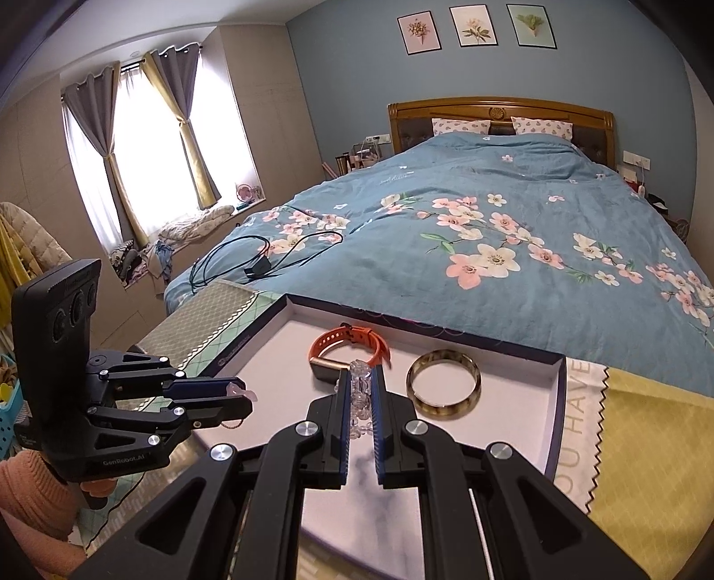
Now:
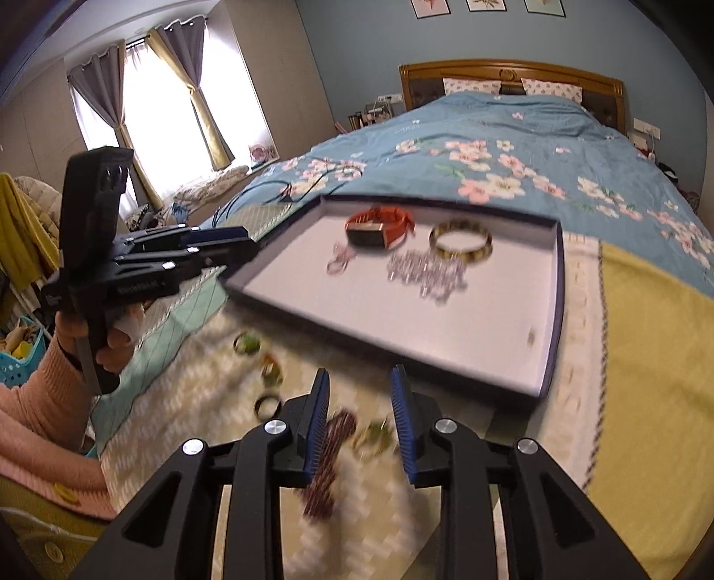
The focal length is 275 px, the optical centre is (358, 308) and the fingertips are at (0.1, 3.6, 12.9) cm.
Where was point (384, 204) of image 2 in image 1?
[357, 320]
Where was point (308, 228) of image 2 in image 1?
[273, 336]
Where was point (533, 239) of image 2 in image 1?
[529, 371]
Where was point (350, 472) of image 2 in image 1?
out of view
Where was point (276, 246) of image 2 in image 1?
[237, 362]
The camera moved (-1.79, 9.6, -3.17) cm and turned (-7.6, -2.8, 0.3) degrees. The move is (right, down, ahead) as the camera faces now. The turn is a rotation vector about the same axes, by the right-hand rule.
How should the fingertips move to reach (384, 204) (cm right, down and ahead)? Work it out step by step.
Match in image 1: (357, 320)
Lens distortion: too large to triangulate
Depth by eye ≈ 30.3 cm
Right of the camera ≈ 3.1 cm
Down from the camera ≈ -12.2 cm
Offset = (right, down, depth) − fingertips = (3.1, -12.2, 30.3) − (0.1, 3.6, 12.9) = (3.0, -15.8, 17.4) cm
Is that point where the fingertips would close? no
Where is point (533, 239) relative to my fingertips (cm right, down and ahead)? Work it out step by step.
Match in image 1: (529, 371)
Lens distortion: too large to triangulate
Depth by eye ≈ 22.0 cm
Right of the camera ≈ 17.0 cm
Down from the camera ≈ -6.7 cm
Offset = (right, down, depth) − fingertips = (17.0, -6.7, 22.0) − (0.1, 3.6, 12.9) = (16.9, -10.3, 9.1) cm
Is that point where the fingertips would close? no
